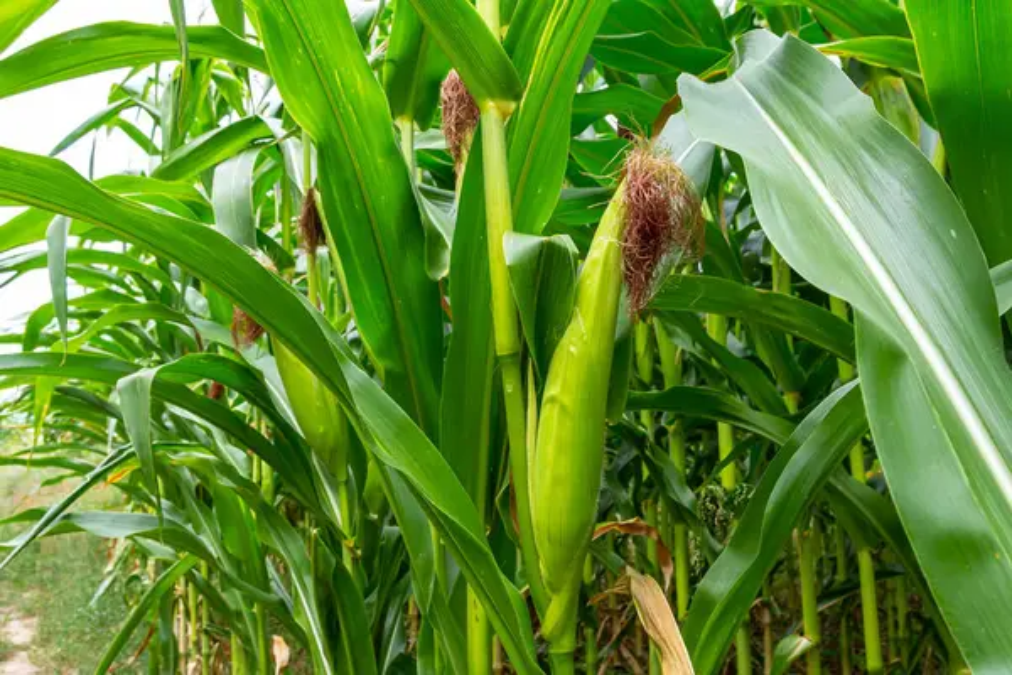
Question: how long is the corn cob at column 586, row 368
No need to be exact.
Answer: 0.28 meters

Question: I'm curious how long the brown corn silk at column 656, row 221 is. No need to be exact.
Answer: 0.09 meters

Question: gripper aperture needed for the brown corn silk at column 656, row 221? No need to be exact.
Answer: 0.04 meters

